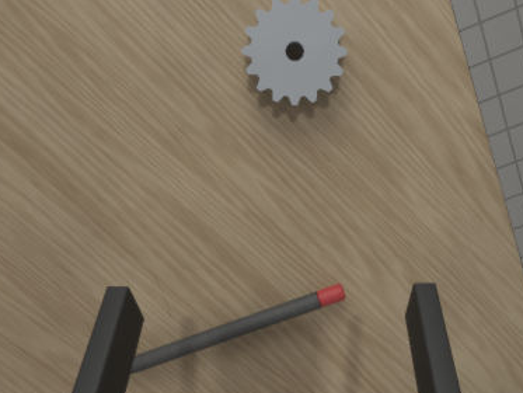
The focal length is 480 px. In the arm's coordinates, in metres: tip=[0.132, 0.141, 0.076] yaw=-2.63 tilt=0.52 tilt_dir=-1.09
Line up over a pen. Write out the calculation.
Pen: at (239, 327)
Spot straight below the gripper: (282, 203)
Offset right in the picture: about -0.025 m
Offset up in the picture: about -0.065 m
Picture right, in the arm's axes = (cos(yaw), sin(yaw)) = (cos(-2.63), sin(-2.63)) = (-0.872, -0.490)
Picture up, in the arm's axes = (-sin(yaw), cos(yaw)) = (0.490, -0.872)
Move = offset right * picture right + offset up * picture up = -0.025 * (-0.872, -0.490) + (-0.065) * (0.490, -0.872) = (-0.010, 0.069) m
New position = tip + move = (0.132, 0.141) + (-0.010, 0.069) = (0.122, 0.210) m
Distance to move = sqrt((-0.010)^2 + 0.069^2) = 0.070 m
Already lined up (within 0.02 m)? 0.070 >= 0.02, so no
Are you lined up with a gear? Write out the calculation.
Gear: at (300, 31)
Spot straight below the gripper: (282, 203)
Offset right in the picture: about 0.010 m
Offset up in the picture: about 0.079 m
Picture right, in the arm's axes = (cos(yaw), sin(yaw)) = (cos(-2.63), sin(-2.63)) = (-0.872, -0.490)
Picture up, in the arm's axes = (-sin(yaw), cos(yaw)) = (0.490, -0.872)
Move = offset right * picture right + offset up * picture up = 0.010 * (-0.872, -0.490) + 0.079 * (0.490, -0.872) = (0.030, -0.074) m
New position = tip + move = (0.132, 0.141) + (0.030, -0.074) = (0.162, 0.067) m
Distance to move = sqrt(0.030^2 + (-0.074)^2) = 0.080 m
Lined up (within 0.02 m)? 0.080 >= 0.02, so no
